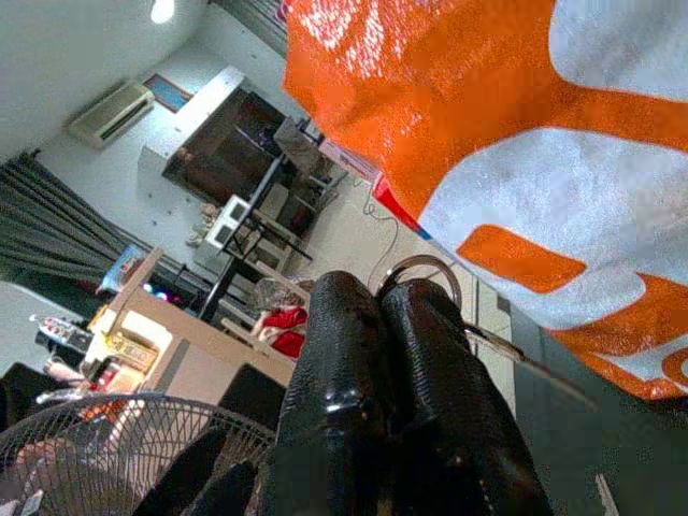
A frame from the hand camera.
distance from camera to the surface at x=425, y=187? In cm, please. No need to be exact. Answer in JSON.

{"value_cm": 24}

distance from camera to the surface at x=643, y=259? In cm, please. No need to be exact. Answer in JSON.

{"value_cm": 21}

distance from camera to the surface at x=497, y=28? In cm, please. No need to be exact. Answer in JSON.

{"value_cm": 16}

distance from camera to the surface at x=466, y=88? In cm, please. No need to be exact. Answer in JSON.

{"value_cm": 19}

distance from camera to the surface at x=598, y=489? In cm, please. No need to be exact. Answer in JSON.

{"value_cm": 30}

